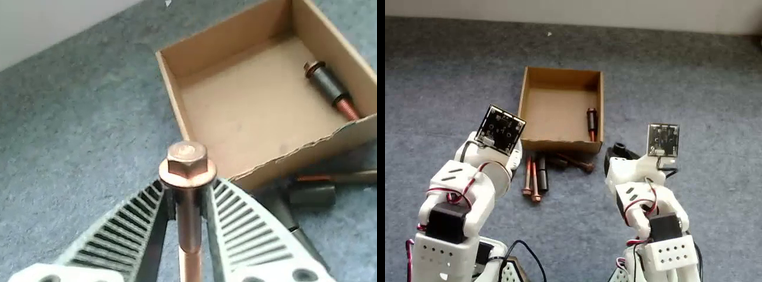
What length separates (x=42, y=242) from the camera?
314mm

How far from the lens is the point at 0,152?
392 mm

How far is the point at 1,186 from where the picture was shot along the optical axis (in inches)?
14.35

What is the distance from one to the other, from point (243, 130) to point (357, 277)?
0.147 m

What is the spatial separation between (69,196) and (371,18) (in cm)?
35.8

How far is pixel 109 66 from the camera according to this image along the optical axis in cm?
40.4

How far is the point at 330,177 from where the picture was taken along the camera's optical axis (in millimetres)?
254

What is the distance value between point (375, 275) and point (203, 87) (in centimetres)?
22.4

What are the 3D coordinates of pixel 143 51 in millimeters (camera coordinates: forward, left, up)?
(397, 58, 114)

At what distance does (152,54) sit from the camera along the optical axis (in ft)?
1.281

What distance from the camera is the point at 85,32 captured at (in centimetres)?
44.9

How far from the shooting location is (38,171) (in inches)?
14.11

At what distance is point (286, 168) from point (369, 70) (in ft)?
0.316

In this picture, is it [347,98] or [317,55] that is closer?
[347,98]

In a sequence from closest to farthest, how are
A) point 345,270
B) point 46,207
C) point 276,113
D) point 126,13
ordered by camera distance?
point 345,270, point 276,113, point 46,207, point 126,13

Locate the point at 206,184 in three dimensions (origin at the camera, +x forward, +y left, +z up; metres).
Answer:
(0.114, -0.007, -0.016)

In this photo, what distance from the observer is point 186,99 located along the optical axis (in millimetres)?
339

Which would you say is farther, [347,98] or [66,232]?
[66,232]

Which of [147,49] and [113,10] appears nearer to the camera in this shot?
[147,49]

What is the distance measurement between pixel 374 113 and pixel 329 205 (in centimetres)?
8.1

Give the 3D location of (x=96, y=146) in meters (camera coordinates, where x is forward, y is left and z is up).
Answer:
(0.350, 0.101, -0.006)

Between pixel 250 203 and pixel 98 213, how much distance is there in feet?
0.781

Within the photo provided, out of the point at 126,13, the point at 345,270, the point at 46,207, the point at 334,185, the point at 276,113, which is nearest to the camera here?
the point at 345,270
